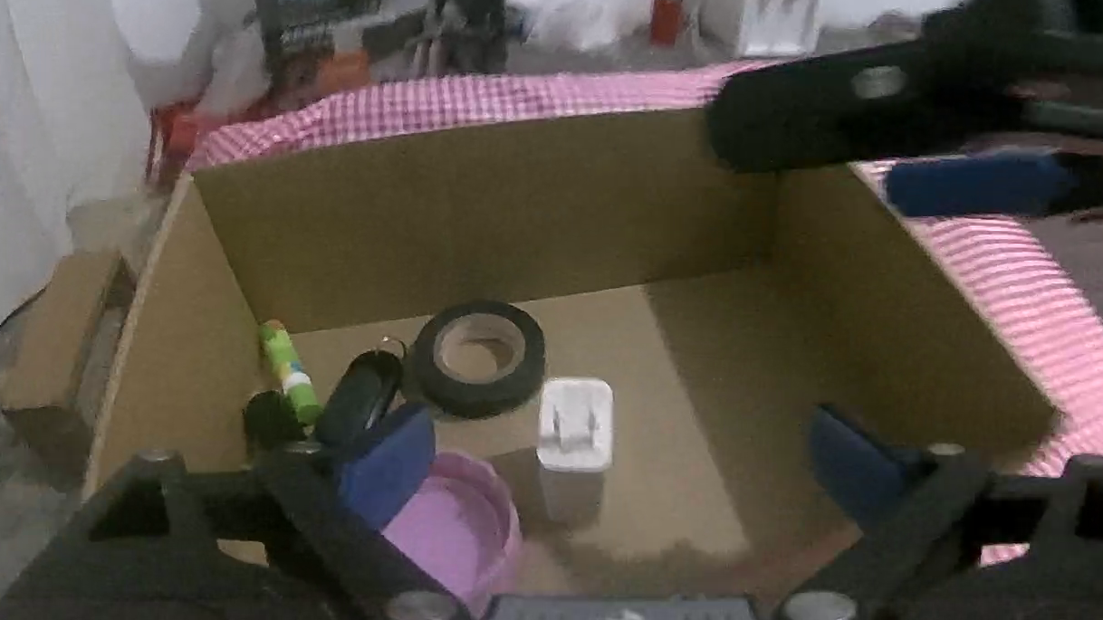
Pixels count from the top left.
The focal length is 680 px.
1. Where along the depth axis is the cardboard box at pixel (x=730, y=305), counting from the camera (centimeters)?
39.5cm.
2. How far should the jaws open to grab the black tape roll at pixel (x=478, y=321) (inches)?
2.7in.
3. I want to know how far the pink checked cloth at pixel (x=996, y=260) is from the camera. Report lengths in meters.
0.441m.
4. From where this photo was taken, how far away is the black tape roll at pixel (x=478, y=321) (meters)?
0.353m.
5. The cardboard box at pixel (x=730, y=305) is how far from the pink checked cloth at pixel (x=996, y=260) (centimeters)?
21.5cm.
